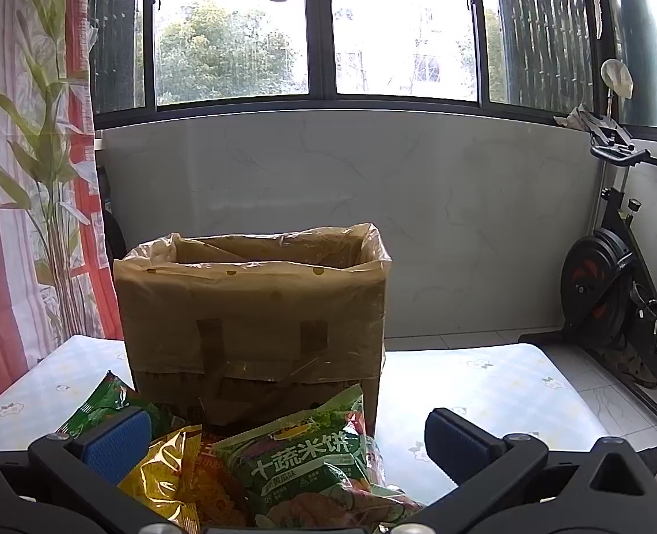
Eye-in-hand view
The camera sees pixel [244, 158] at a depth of 162.9 cm.
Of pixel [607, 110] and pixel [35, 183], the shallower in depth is pixel [35, 183].
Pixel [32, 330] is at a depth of 69.8 cm.
